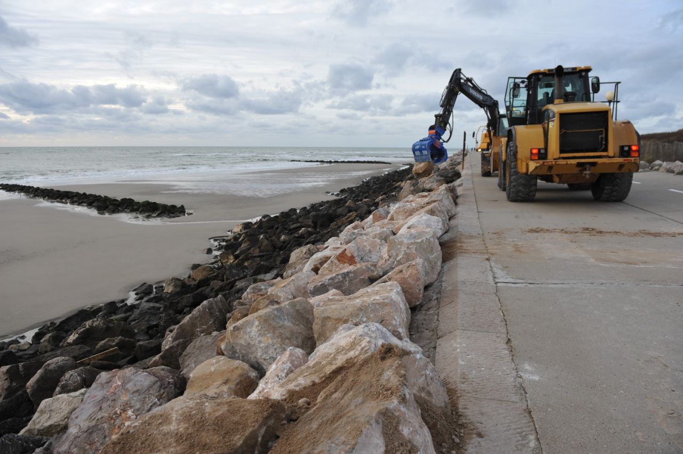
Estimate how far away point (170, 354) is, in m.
4.086
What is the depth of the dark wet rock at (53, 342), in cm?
546.5
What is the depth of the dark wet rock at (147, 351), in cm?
484.4
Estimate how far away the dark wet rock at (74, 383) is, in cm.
369.9
